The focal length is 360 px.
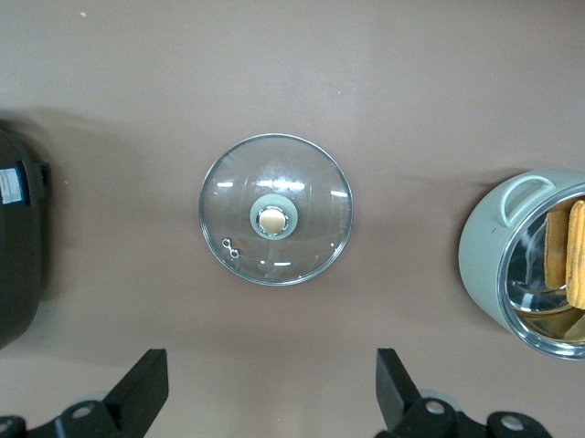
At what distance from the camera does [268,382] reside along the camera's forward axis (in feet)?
2.029

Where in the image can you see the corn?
(576,256)

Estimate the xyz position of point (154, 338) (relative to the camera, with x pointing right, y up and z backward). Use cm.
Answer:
(-24.2, -19.7, -60.3)

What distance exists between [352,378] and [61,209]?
0.558 m

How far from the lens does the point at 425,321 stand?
0.592 metres

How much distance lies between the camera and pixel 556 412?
624 mm

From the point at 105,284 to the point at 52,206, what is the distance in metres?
0.149

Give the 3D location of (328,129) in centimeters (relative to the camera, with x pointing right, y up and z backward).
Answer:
(5.0, 14.1, -53.0)

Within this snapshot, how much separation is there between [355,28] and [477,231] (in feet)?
1.103

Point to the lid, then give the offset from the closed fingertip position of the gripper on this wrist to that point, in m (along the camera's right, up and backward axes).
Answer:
[302,228], offset (0.021, 0.054, -0.397)

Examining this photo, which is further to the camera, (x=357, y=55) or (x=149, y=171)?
(x=149, y=171)

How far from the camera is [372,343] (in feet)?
1.971

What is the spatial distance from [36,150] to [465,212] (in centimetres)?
67.4

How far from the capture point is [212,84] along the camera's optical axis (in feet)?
1.703

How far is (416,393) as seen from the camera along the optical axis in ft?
0.380

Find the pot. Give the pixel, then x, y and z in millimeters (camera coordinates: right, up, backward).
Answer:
(480, 251), at (251, -39, -479)

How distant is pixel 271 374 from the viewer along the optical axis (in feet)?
2.018

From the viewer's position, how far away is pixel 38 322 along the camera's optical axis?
0.599 meters

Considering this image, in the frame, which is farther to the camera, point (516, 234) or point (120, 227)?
point (120, 227)

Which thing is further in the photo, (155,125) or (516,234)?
(155,125)
